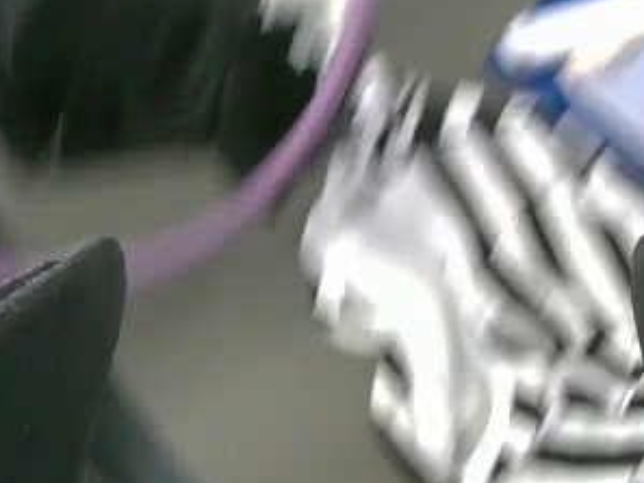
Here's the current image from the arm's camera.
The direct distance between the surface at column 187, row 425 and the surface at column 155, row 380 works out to 39 mm.
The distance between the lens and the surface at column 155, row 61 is 279 mm.
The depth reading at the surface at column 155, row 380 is 590 mm.
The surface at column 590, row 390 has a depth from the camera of 526 mm.
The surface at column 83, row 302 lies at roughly 134 mm from the camera.
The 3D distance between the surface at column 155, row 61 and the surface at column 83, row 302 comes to 161 mm.
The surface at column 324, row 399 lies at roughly 568 mm from the camera.
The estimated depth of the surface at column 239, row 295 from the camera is 604 mm.
